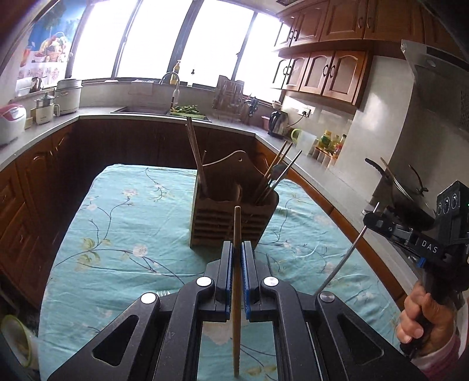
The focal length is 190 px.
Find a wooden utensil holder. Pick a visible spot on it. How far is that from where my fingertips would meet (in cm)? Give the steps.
Where the fingertips would meet: pixel (235, 251), depth ≈ 13.1 cm
Wooden utensil holder: pixel (212, 213), depth ≈ 32.2 cm
Forward = object depth - fingertip depth = 32.2 - 13.1 = 19.1 cm
Right of the fingertips ≈ -4.1 cm
Down from the fingertips ≈ -1.7 cm
Total distance = √(forward² + right² + down²) = √(19.1² + (-4.1)² + (-1.7)²) = 19.6 cm
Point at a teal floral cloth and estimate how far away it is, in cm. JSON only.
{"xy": [124, 246], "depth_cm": 30.6}
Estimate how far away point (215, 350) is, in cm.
20.6
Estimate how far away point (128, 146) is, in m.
1.151
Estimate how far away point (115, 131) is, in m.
1.051
